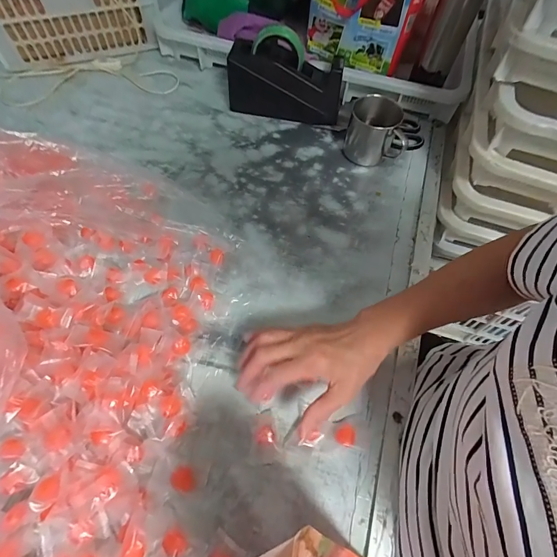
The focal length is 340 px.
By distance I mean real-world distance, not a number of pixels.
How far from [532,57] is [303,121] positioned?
0.341m

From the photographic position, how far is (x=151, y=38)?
697 mm

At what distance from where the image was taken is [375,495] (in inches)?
13.34

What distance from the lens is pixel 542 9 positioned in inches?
14.73

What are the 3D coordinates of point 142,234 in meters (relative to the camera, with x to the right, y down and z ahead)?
(-0.183, -0.059, 0.455)

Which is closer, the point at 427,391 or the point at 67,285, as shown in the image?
the point at 427,391

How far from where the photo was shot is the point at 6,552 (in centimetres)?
29.1

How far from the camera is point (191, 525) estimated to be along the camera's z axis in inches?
12.64

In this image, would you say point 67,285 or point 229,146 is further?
point 229,146

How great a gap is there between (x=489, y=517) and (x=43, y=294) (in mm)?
466

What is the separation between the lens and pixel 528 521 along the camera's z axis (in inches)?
7.65

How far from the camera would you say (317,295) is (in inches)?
17.89

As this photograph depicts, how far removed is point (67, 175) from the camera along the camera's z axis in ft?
1.379

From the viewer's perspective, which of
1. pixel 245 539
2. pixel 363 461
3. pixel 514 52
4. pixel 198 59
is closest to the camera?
pixel 245 539

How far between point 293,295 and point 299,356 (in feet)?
0.452

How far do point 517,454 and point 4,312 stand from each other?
47.1cm

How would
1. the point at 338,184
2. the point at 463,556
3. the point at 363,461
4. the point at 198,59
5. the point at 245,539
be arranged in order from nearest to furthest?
the point at 463,556, the point at 245,539, the point at 363,461, the point at 338,184, the point at 198,59

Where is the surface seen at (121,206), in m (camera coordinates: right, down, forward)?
(-0.207, -0.095, 0.446)

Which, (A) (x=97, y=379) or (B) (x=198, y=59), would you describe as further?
(B) (x=198, y=59)

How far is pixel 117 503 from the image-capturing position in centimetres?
31.1

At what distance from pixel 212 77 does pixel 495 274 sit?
2.098 ft

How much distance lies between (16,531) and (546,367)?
1.448 feet

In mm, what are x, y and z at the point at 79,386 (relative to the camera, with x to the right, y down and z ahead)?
(-196, 107, 335)
